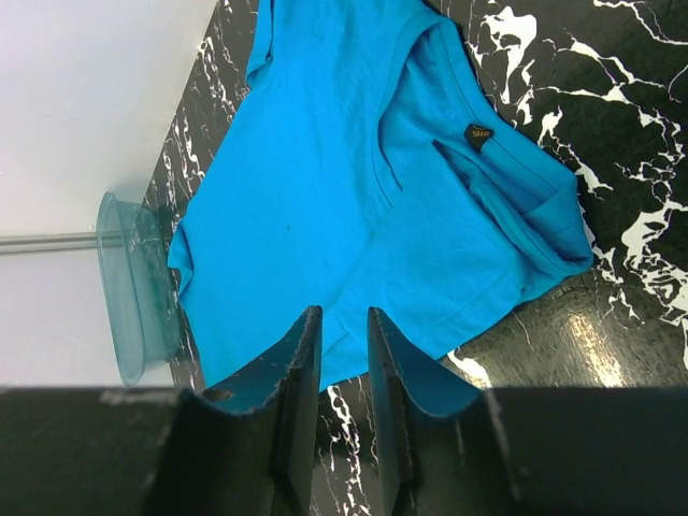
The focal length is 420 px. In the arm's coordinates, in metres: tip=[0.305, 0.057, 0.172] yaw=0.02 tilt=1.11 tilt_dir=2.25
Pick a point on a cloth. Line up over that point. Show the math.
Cloth: pixel (347, 198)
Where the gripper would land: (538, 282)
Error right in the picture ≈ -0.178 m
Error up in the picture ≈ 0.059 m
Picture right, in the arm's axes = (cos(yaw), sin(yaw)) = (cos(0.02), sin(0.02)) = (1.000, 0.020)
Picture up, in the arm's axes = (-sin(yaw), cos(yaw)) = (-0.020, 1.000)
Move = error right · picture right + error up · picture up = -0.178 · (1.000, 0.020) + 0.059 · (-0.020, 1.000) = (-0.179, 0.055) m
New position = tip + move = (0.305, 0.057) + (-0.179, 0.055) = (0.126, 0.112) m
Length of the move = √((-0.179)² + 0.055²) = 0.187 m
Already lined up (within 0.02 m)? 0.187 ≥ 0.02, so no
